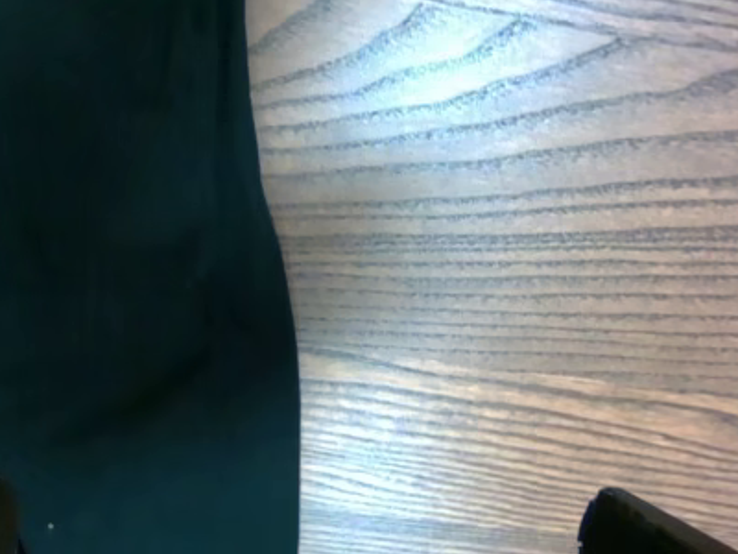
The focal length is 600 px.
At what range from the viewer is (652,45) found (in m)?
0.204

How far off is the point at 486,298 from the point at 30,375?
0.165m

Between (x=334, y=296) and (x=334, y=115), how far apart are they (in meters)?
0.063

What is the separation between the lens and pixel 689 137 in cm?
21.5

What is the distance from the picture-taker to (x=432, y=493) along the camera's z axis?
0.817 feet

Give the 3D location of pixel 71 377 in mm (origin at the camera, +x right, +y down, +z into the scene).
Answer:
(-105, 35, 200)

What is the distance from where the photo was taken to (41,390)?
0.199 m

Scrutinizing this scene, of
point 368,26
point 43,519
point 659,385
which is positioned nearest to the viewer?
point 368,26

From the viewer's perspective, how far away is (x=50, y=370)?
19.8 cm

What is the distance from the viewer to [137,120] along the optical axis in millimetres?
181

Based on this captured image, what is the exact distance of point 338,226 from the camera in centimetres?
21.0

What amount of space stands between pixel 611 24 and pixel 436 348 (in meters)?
0.121

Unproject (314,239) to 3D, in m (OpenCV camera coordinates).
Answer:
(-0.020, -0.013, 0.210)

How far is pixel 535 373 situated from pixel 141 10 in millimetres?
186

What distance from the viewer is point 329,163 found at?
0.203m

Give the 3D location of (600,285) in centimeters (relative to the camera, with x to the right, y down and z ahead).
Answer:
(8.3, 0.3, 22.8)

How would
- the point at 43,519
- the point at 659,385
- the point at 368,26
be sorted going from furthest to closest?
the point at 659,385 > the point at 43,519 > the point at 368,26

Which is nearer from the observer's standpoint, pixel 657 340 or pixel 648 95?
pixel 648 95

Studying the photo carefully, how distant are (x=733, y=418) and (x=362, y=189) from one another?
0.177 metres

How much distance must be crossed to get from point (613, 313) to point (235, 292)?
14.0cm

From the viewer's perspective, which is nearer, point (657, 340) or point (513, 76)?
point (513, 76)

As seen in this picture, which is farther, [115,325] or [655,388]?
[655,388]

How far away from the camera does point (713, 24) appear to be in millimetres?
205
